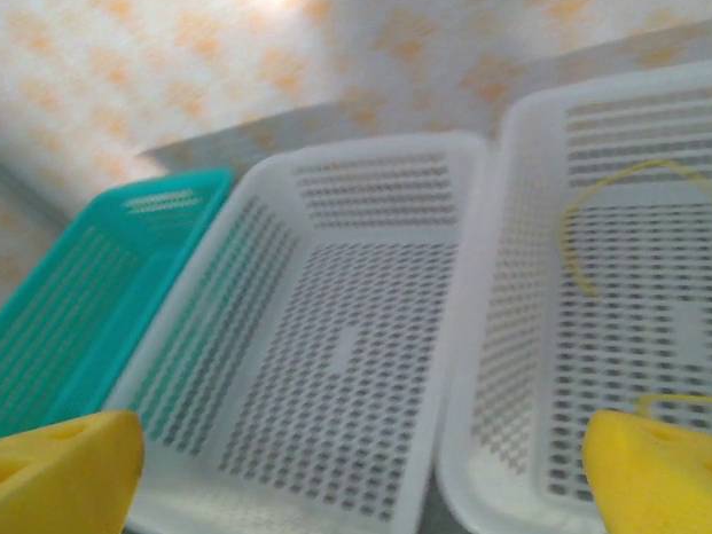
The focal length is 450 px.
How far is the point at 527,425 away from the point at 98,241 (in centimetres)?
56.5

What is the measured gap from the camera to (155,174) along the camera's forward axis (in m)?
0.679

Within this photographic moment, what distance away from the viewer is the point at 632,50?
1.271 ft

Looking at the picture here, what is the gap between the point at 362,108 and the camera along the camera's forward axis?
0.500 meters

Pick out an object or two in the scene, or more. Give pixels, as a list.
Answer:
- yellow cable [610,177]

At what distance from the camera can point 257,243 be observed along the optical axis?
1.560 ft

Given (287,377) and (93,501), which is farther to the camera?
(287,377)

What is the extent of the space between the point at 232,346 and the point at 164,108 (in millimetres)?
333

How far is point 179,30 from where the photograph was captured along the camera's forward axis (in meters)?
0.477

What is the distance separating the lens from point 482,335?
0.876 ft

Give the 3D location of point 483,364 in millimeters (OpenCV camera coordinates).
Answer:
(74, 57, 261)

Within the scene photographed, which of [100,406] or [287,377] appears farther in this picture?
[287,377]

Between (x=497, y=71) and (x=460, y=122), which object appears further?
(x=460, y=122)

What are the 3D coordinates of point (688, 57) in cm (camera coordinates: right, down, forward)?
(29.0, -18.2, 38.1)

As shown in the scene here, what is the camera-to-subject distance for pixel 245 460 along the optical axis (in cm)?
38.7

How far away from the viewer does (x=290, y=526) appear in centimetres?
29.3

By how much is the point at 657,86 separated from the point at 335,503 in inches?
15.87

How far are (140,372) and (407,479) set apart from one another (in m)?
0.245
